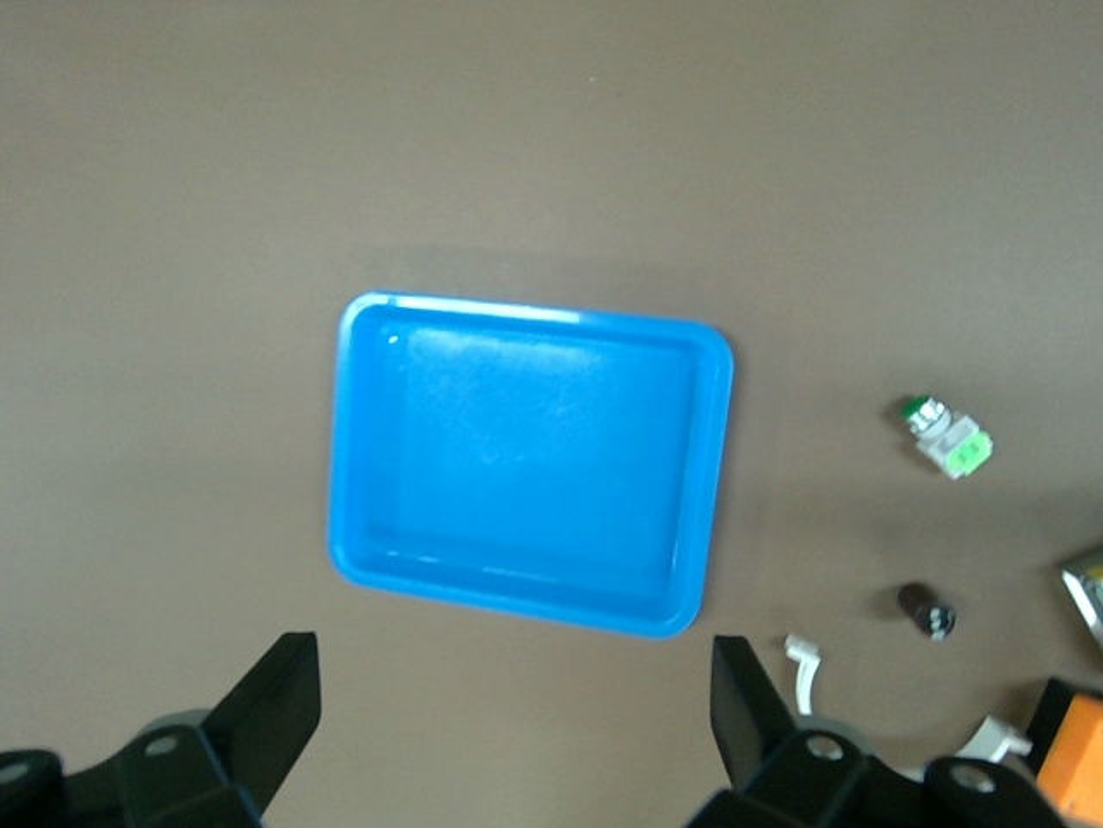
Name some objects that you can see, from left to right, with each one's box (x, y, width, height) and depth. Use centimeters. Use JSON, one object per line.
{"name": "blue plastic tray", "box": [329, 293, 405, 344], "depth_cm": 58.4}
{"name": "white plastic hook", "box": [784, 635, 248, 146], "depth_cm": 53.6}
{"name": "small black cylinder", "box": [898, 581, 59, 59], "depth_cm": 51.8}
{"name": "green and white connector", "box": [901, 395, 92, 85], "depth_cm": 49.7}

